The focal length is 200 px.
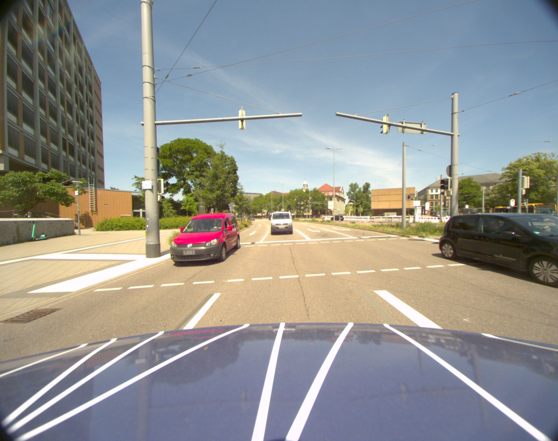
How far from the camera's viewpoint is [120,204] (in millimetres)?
27988

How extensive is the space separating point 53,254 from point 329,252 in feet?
39.5

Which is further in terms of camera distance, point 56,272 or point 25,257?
point 25,257

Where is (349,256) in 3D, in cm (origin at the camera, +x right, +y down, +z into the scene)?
(283, 143, 800)

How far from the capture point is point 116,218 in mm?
24195

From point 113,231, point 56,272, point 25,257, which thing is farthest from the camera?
point 113,231

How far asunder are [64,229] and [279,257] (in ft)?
56.1

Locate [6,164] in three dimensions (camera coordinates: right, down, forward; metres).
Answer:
(-26.45, -5.45, 20.28)

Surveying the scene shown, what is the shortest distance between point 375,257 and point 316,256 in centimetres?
220

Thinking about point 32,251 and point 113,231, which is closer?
point 32,251

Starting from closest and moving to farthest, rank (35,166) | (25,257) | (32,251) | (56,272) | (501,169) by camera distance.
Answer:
(56,272), (25,257), (32,251), (35,166), (501,169)

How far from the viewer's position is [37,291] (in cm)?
497

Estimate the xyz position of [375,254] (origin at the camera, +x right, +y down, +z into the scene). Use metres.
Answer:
(3.90, 1.38, 8.00)

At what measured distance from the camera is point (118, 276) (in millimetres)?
6107

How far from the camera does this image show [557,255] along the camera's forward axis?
395 cm

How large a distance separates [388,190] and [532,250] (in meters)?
48.0

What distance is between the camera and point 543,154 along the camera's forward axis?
6261cm

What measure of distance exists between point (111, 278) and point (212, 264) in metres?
2.85

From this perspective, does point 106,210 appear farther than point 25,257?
Yes

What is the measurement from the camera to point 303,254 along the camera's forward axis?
28.4 feet

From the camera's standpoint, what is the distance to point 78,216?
25553mm

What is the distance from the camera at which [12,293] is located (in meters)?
4.82

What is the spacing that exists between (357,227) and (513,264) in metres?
17.1
